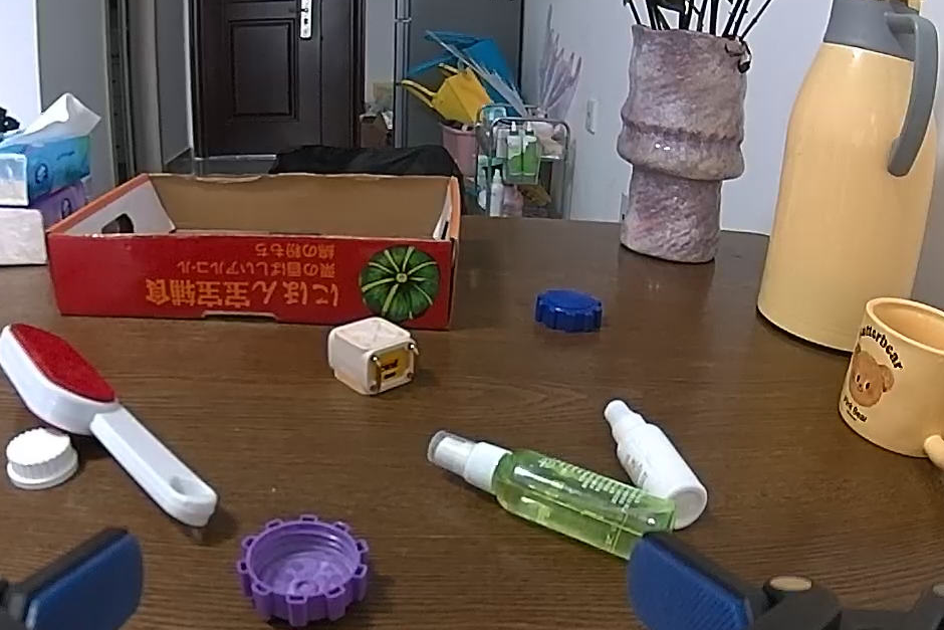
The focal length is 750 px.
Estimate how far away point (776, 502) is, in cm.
37.5
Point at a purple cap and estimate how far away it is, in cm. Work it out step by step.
Pixel: (303, 571)
Opposite edges: (239, 578), (370, 565)
Size in the image = √((370 − 239)² + (578 − 565)²) = 132 px
Actual size ≈ 5.5 cm
Distance = focal length × actual size / size in the image = 750 × 5.5 / 132 = 31.2 cm
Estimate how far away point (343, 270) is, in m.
0.553
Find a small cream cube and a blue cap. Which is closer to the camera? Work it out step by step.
Small cream cube: at (374, 358), depth ≈ 46.6 cm
Blue cap: at (567, 309), depth ≈ 57.5 cm
Depths: 46.6 < 57.5
Closer to the camera: small cream cube
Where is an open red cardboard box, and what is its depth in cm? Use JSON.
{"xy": [253, 277], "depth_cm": 56.1}
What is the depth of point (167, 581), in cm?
31.9
